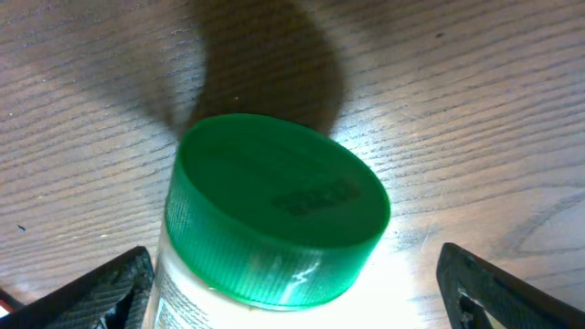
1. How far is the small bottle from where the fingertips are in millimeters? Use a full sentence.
The distance from the fingertips to the small bottle is 21 mm.
